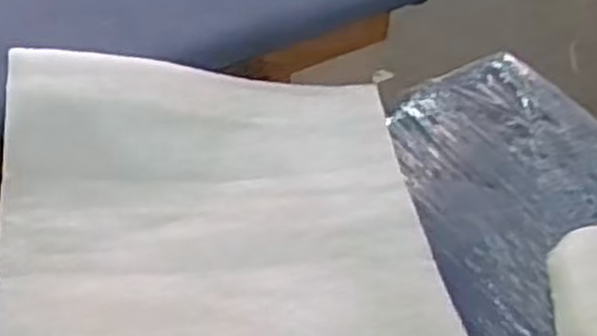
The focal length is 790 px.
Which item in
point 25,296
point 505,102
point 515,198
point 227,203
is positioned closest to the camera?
point 25,296

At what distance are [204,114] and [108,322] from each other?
0.326 metres

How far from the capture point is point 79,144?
1046 mm

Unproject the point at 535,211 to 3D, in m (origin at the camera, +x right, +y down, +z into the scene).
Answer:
(0.344, 0.064, 1.148)

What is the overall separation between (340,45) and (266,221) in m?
0.455

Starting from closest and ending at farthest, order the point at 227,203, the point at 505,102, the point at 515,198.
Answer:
the point at 227,203, the point at 515,198, the point at 505,102

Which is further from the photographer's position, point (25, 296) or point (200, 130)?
point (200, 130)

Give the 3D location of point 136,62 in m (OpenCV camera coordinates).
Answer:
(-0.221, -0.144, 1.088)

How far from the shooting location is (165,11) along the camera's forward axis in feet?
4.006

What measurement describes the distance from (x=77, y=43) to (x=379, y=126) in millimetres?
474

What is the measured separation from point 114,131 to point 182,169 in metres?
0.104

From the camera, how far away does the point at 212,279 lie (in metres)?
0.981

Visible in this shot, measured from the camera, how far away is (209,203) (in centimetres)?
105.3

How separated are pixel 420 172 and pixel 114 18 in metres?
0.526

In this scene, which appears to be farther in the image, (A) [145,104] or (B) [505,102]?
(B) [505,102]

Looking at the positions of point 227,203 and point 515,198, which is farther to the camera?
point 515,198

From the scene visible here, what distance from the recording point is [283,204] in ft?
3.395

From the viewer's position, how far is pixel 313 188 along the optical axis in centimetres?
107.4

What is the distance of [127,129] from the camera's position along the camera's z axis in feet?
3.503

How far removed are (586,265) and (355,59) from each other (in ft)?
5.135

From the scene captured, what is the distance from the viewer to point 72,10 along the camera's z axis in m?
1.233

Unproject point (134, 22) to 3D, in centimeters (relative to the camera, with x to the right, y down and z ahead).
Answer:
(-25.1, -22.2, 122.3)

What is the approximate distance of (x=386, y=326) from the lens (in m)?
0.938
